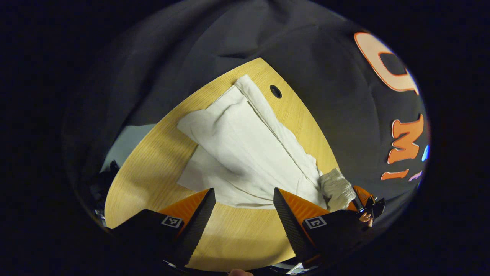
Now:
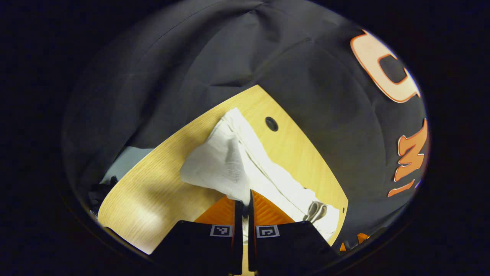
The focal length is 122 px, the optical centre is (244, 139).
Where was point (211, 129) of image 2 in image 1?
[223, 92]
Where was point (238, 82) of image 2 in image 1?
[243, 54]
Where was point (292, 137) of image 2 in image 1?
[294, 105]
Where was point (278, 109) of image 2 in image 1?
[281, 80]
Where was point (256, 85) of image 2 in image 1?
[259, 58]
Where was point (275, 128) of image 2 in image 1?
[279, 96]
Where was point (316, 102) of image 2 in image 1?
[316, 77]
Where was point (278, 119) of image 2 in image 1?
[281, 88]
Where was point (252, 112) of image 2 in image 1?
[258, 80]
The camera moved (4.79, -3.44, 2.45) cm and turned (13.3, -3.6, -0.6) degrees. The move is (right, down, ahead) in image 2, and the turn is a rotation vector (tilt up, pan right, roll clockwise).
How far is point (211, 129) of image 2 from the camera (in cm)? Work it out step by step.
Same point in image 1: (223, 92)
Lens distortion: too large to triangulate
Estimated depth ≈ 24.3 cm
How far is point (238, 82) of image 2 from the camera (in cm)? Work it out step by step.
Same point in image 1: (243, 54)
Lens distortion: too large to triangulate
Estimated depth ≈ 41.0 cm
